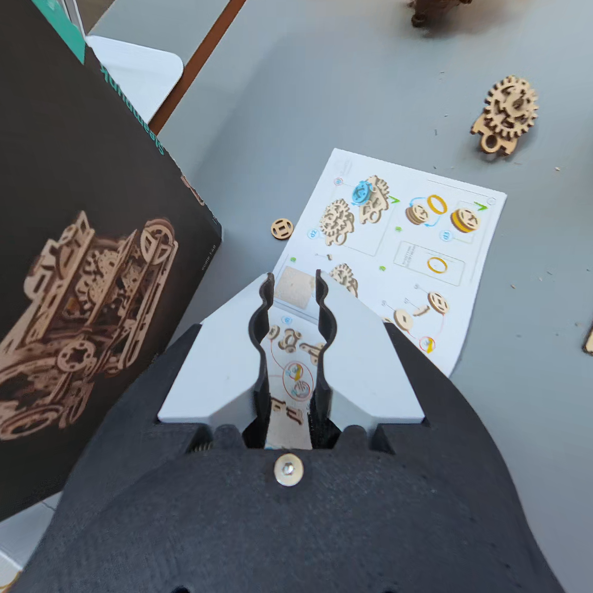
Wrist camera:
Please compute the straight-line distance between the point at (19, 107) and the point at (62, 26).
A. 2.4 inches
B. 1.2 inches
B
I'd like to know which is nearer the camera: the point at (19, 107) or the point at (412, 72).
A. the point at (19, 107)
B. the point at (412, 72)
A
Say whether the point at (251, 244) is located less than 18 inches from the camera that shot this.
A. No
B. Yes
B
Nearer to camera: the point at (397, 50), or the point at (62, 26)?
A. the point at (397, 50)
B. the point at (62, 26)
B
